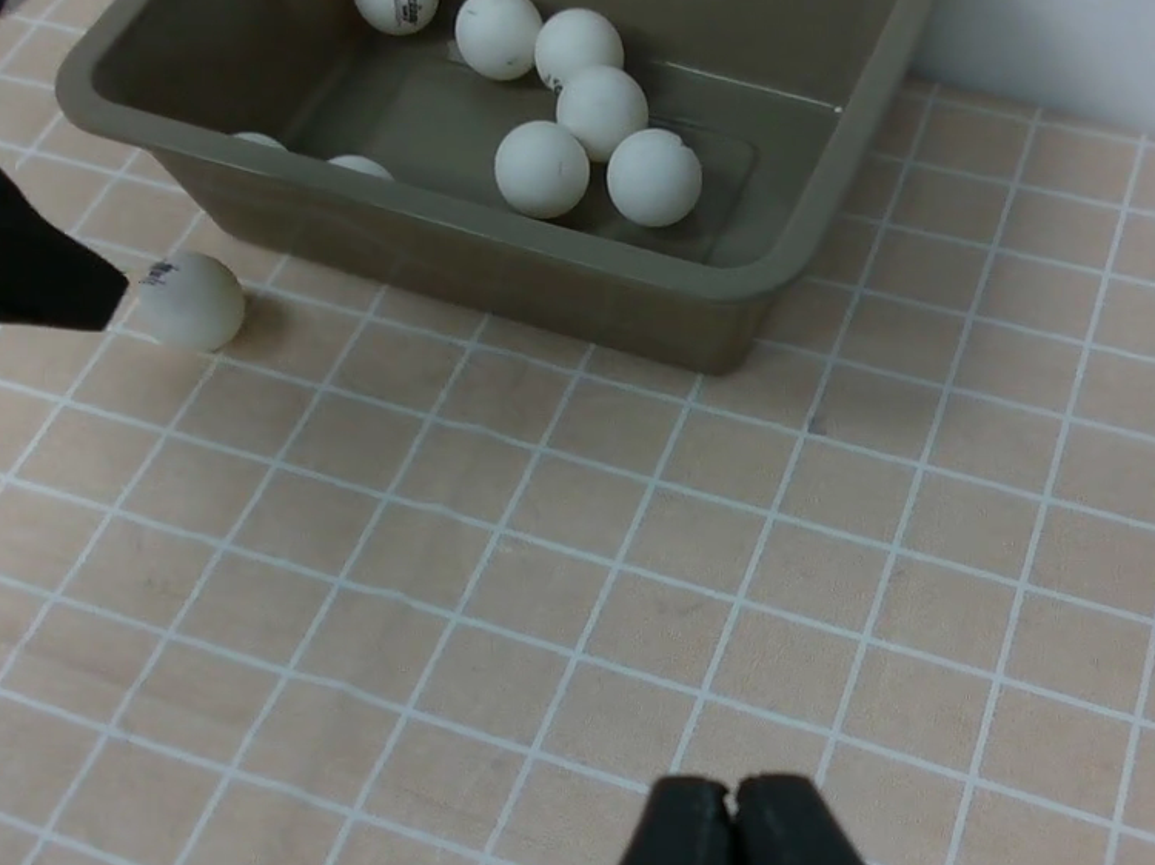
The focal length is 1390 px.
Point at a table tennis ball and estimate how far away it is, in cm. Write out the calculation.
Position in the image: (652, 166)
Endpoints: (654, 130), (654, 227)
Span in the image = 227 - 130 = 97 px
Actual span ≈ 3.9 cm
Depth = focal length · actual span / span in the image = 1390 · 3.9 / 97 = 55.9 cm
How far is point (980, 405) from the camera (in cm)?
54.9
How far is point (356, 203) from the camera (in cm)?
50.0
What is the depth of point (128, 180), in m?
0.630
